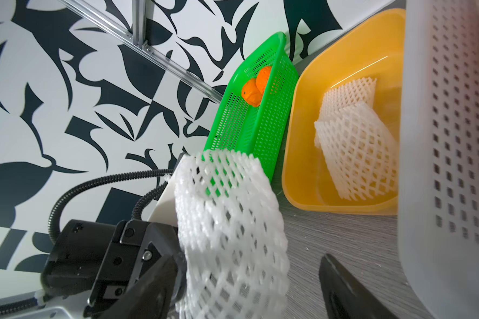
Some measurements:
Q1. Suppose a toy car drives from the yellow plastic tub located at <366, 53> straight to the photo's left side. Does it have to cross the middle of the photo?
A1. yes

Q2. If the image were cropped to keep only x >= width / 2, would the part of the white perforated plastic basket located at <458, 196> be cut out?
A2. no

